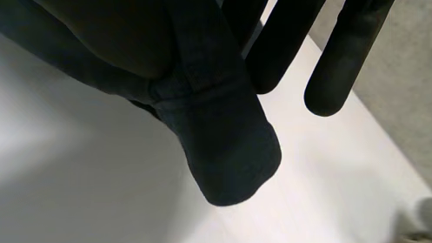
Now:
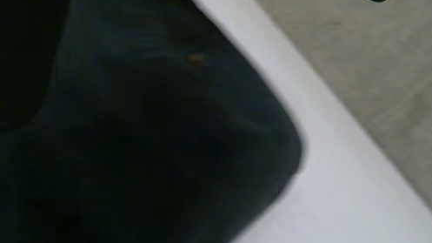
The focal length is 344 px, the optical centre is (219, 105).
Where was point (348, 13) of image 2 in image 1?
out of view
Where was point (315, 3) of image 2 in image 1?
out of view
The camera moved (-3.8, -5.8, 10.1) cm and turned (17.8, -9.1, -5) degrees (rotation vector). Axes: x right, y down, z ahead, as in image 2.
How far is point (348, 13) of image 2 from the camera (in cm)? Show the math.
Same point in image 1: out of view, so can't triangulate
Depth ≈ 71.4 cm
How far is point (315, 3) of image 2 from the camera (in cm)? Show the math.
Same point in image 1: out of view, so can't triangulate
Depth ≈ 76.6 cm
